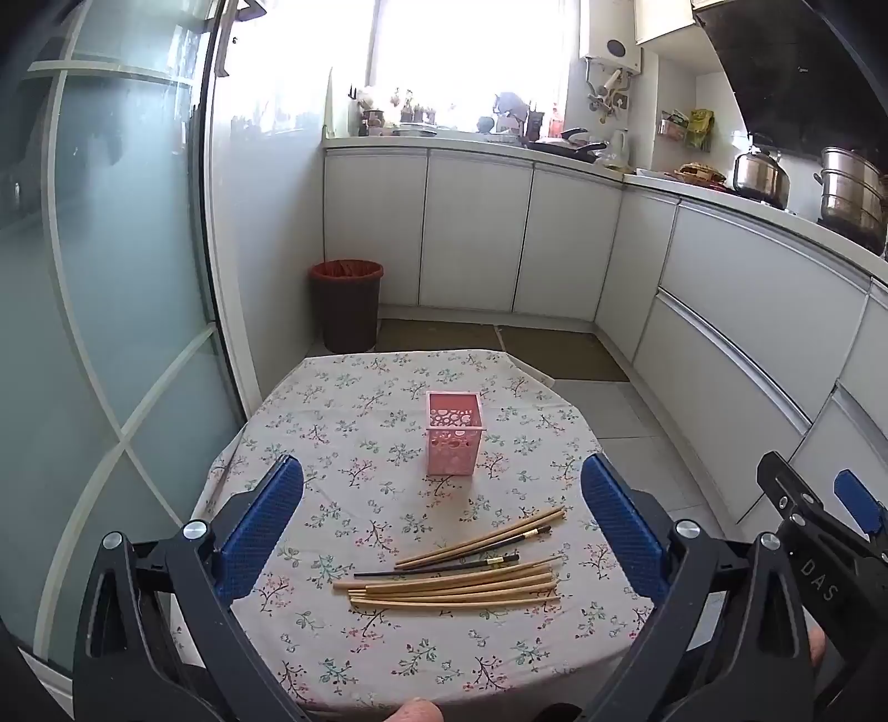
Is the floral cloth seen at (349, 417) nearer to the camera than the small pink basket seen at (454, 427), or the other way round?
small pink basket

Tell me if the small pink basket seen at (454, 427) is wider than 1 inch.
Yes

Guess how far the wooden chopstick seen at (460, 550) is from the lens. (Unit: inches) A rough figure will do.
15

